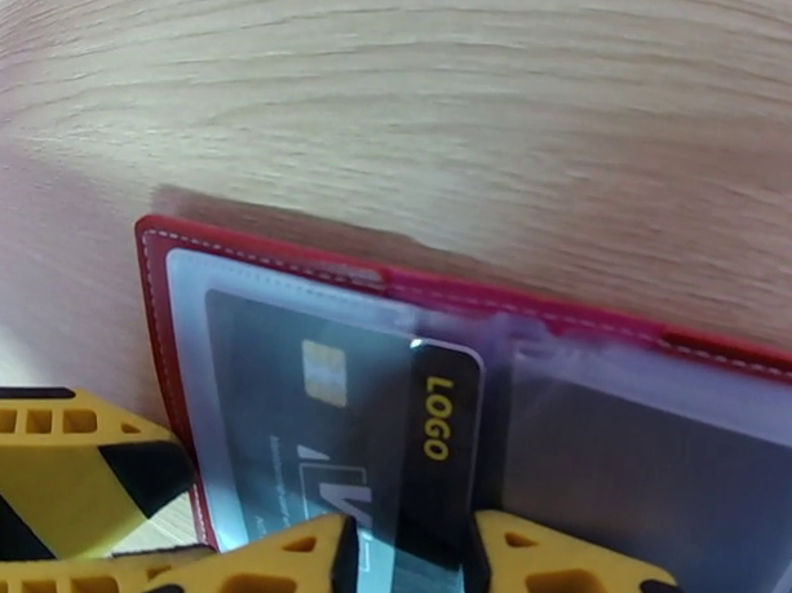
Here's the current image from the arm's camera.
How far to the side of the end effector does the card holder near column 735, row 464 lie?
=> 48 millimeters to the right.
